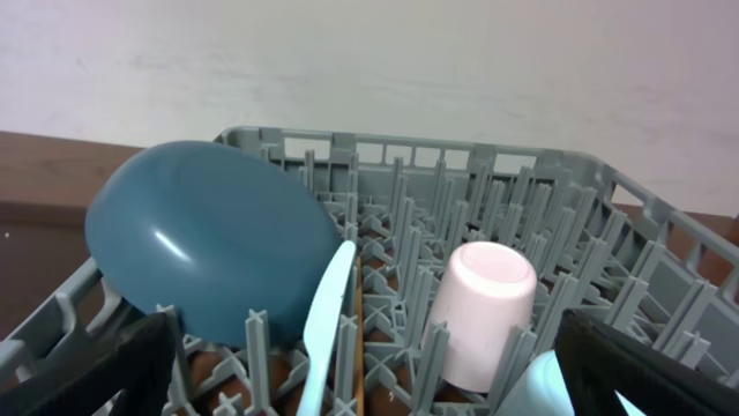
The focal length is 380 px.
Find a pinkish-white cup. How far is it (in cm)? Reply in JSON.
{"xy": [483, 302], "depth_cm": 23.4}
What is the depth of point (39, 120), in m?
0.643
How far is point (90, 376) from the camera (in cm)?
6.5
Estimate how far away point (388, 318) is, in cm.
33.5
